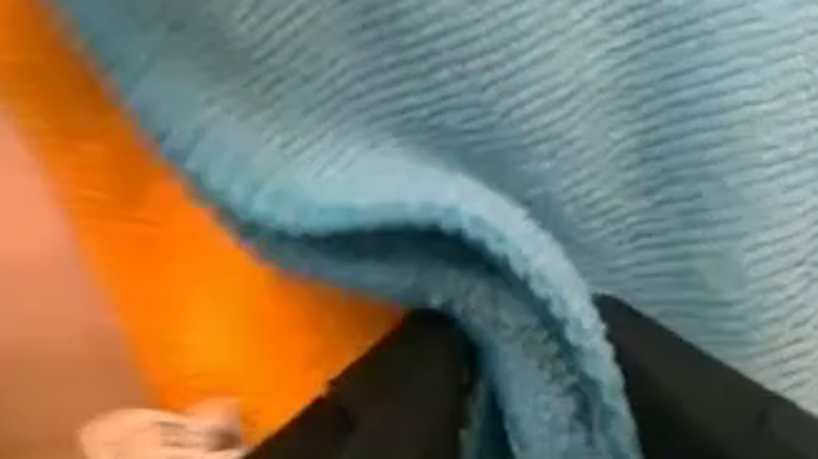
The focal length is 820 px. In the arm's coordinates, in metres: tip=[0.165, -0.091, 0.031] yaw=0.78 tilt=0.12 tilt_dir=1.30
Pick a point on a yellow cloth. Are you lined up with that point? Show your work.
Yellow cloth: pixel (244, 332)
Going straight down, the gripper lands at: (523, 327)
Error right in the picture ≈ -0.037 m
Error up in the picture ≈ 0.001 m
Picture right, in the arm's axes = (cos(yaw), sin(yaw)) = (cos(0.78), sin(0.78)) = (0.711, 0.703)
Picture up, in the arm's axes = (-sin(yaw), cos(yaw)) = (-0.703, 0.711)
Move = error right · picture right + error up · picture up = -0.037 · (0.711, 0.703) + 0.001 · (-0.703, 0.711) = (-0.027, -0.025) m
New position = tip + move = (0.165, -0.091) + (-0.027, -0.025) = (0.138, -0.116) m
Distance to move = √((-0.027)² + (-0.025)²) = 0.037 m
Lined up (within 0.02 m)? 0.037 ≥ 0.02, so no
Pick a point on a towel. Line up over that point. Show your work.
Towel: pixel (711, 23)
Going straight down, the gripper lands at: (523, 327)
Error right in the picture ≈ 0.027 m
Error up in the picture ≈ 0.040 m
Picture right, in the arm's axes = (cos(yaw), sin(yaw)) = (cos(0.78), sin(0.78)) = (0.711, 0.703)
Picture up, in the arm's axes = (-sin(yaw), cos(yaw)) = (-0.703, 0.711)
Move = error right · picture right + error up · picture up = 0.027 · (0.711, 0.703) + 0.040 · (-0.703, 0.711) = (-0.009, 0.047) m
New position = tip + move = (0.165, -0.091) + (-0.009, 0.047) = (0.156, -0.044) m
Distance to move = √((-0.009)² + 0.047²) = 0.048 m
Lined up before the move (within 0.02 m)? 0.048 ≥ 0.02, so no
